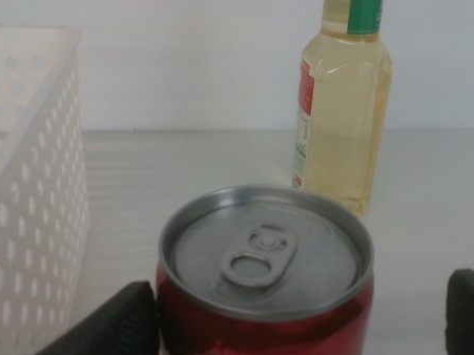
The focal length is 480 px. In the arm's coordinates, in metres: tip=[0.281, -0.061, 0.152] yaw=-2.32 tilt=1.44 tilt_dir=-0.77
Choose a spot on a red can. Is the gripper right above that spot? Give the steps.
Red can: pixel (266, 294)
Where the gripper would land: (304, 313)
Offset right in the picture ≈ -0.010 m
Offset up in the picture ≈ -0.008 m, ignoring height (the point only appears above the landing spot because of the viewpoint)
Picture right, in the arm's axes = (cos(yaw), sin(yaw)) = (cos(-2.32), sin(-2.32)) = (-0.681, -0.732)
Picture up, in the arm's axes = (-sin(yaw), cos(yaw)) = (0.732, -0.681)
Move = offset right * picture right + offset up * picture up = -0.010 * (-0.681, -0.732) + (-0.008) * (0.732, -0.681) = (0.001, 0.013) m
New position = tip + move = (0.281, -0.061) + (0.001, 0.013) = (0.282, -0.048) m
Distance to move = sqrt(0.001^2 + 0.013^2) = 0.013 m
Lined up (within 0.02 m)? 0.013 < 0.02, so yes
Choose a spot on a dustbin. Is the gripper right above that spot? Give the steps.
Dustbin: pixel (16, 189)
Where the gripper would land: (304, 313)
Offset right in the picture ≈ -0.104 m
Offset up in the picture ≈ 0.066 m
Picture right, in the arm's axes = (cos(yaw), sin(yaw)) = (cos(-2.32), sin(-2.32)) = (-0.681, -0.732)
Picture up, in the arm's axes = (-sin(yaw), cos(yaw)) = (0.732, -0.681)
Move = offset right * picture right + offset up * picture up = -0.104 * (-0.681, -0.732) + 0.066 * (0.732, -0.681) = (0.119, 0.031) m
New position = tip + move = (0.281, -0.061) + (0.119, 0.031) = (0.400, -0.030) m
Distance to move = sqrt(0.119^2 + 0.031^2) = 0.123 m
Lined up (within 0.02 m)? 0.123 >= 0.02, so no
